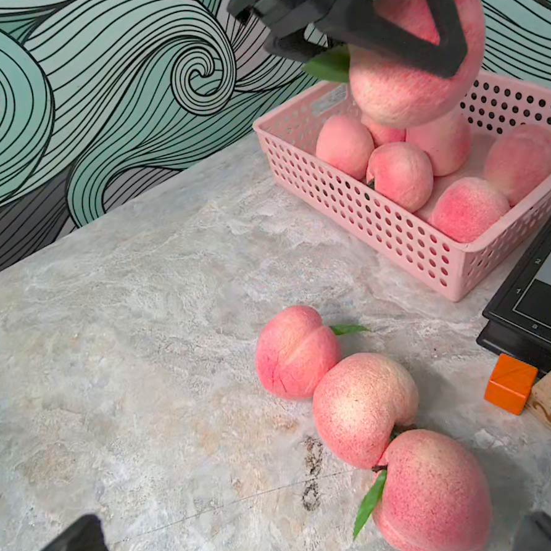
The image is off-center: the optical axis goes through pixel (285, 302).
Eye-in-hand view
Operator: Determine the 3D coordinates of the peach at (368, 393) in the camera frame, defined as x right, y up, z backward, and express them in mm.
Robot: (46, -62, -294)
